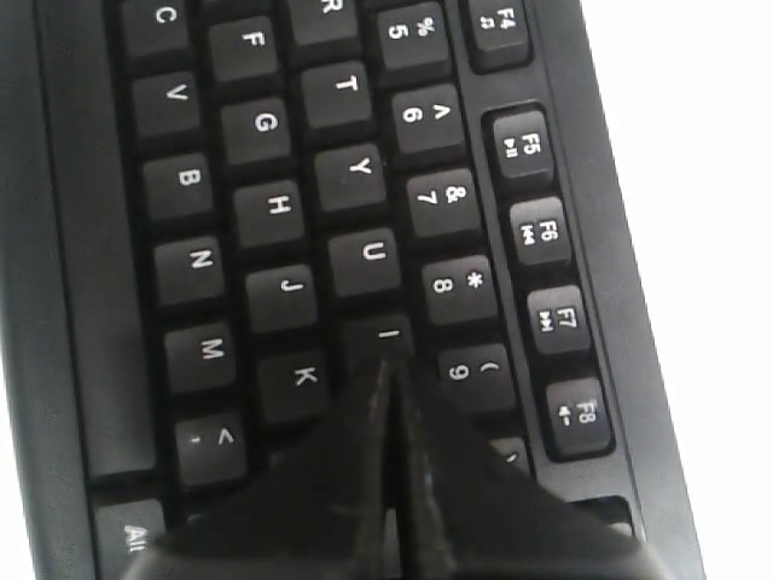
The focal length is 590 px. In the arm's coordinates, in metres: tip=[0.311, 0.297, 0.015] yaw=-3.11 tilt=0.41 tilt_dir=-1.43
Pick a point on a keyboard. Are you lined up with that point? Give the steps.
Keyboard: at (307, 187)
Where the gripper would land: (393, 427)
Error right in the image ≈ -0.019 m
Error up in the image ≈ 0.052 m
Image right, in the arm's axes = (cos(yaw), sin(yaw)) = (cos(-3.11), sin(-3.11)) = (-1.000, -0.032)
Image up, in the arm's axes = (-sin(yaw), cos(yaw)) = (0.032, -1.000)
Move = error right * image right + error up * image up = -0.019 * (-1.000, -0.032) + 0.052 * (0.032, -1.000) = (0.021, -0.051) m
New position = tip + move = (0.311, 0.297) + (0.021, -0.051) = (0.332, 0.246) m
Distance to move = sqrt(0.021^2 + (-0.051)^2) = 0.055 m
Lined up (within 0.02 m)? 0.055 >= 0.02, so no
